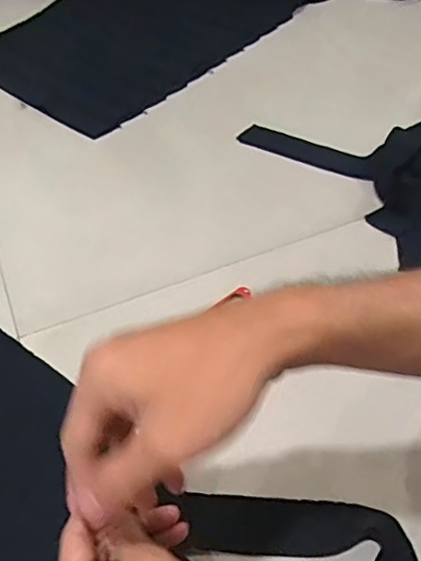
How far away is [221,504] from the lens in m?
0.461

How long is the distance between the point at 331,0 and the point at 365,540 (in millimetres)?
920

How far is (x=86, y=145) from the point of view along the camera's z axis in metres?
0.756

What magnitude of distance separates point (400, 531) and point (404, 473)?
5.1 centimetres

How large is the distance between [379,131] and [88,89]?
17.75 inches

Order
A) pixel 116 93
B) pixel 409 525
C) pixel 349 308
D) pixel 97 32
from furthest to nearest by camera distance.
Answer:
1. pixel 97 32
2. pixel 116 93
3. pixel 409 525
4. pixel 349 308

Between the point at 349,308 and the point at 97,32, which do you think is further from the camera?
the point at 97,32

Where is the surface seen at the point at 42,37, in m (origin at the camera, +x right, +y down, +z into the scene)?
(-0.289, -0.418, 0.948)

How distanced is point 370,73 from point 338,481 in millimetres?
667

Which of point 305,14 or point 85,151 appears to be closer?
point 85,151

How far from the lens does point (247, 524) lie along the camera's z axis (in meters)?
0.452

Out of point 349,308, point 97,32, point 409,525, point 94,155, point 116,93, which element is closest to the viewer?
point 349,308

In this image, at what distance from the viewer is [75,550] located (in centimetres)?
31.8

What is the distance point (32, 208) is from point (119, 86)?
0.897 ft

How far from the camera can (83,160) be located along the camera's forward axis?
0.742m

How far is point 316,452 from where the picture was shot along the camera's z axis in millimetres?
488

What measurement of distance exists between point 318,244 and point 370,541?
31.2 centimetres

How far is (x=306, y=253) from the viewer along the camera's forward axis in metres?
0.630

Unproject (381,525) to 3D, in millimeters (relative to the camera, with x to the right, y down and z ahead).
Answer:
(134, 192, 447)

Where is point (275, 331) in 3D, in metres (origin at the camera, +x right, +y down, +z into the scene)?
(0.029, 0.023, 0.249)

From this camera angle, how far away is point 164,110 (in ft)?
2.691

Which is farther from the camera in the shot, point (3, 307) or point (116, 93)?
point (116, 93)

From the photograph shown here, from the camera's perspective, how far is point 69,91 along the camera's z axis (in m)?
0.848
